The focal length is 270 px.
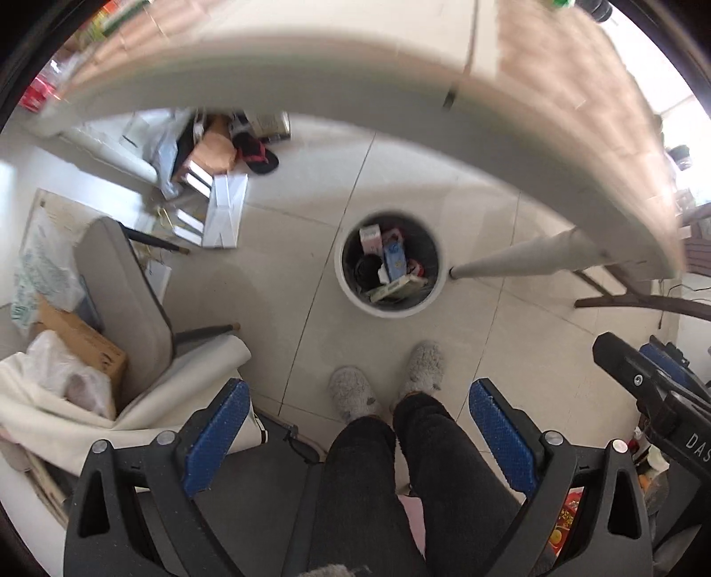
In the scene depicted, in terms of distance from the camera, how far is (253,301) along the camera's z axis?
32.12 inches

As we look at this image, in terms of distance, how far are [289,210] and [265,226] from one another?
9.3cm

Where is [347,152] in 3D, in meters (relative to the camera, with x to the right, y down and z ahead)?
(-0.029, -0.496, 0.836)

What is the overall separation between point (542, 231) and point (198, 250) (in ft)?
4.117

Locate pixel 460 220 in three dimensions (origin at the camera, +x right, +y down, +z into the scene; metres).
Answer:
(0.347, -0.258, 0.836)

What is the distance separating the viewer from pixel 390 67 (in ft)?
0.418

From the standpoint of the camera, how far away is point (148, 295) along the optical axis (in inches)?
15.82

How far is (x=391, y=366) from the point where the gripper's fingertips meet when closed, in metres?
0.718

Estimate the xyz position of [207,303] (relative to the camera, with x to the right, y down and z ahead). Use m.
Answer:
(-0.492, 0.019, 0.812)

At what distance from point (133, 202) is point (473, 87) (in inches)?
40.41

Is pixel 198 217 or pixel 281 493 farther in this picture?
pixel 198 217

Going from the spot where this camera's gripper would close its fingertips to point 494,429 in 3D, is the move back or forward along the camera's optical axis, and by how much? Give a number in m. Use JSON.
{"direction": "back", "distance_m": 0.048}

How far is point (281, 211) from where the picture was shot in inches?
32.51

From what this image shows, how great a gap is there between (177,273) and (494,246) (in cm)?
111.0

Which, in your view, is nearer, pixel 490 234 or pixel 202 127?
pixel 202 127

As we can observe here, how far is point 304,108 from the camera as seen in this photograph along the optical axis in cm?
18.8

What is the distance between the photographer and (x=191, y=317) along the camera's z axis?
0.809 metres

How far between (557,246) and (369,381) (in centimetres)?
64.6

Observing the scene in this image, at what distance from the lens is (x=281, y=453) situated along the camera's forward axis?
2.211 ft

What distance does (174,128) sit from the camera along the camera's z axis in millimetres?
591

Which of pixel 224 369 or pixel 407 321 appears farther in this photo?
pixel 407 321

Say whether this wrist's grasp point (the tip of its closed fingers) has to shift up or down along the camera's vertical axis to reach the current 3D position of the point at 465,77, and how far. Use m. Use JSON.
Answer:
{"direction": "up", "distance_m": 0.181}

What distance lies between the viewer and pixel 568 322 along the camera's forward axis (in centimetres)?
83.6

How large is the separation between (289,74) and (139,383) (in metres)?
0.566

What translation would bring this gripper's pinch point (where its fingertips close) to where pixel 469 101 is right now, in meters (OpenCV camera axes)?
(0.075, -0.164, 0.003)
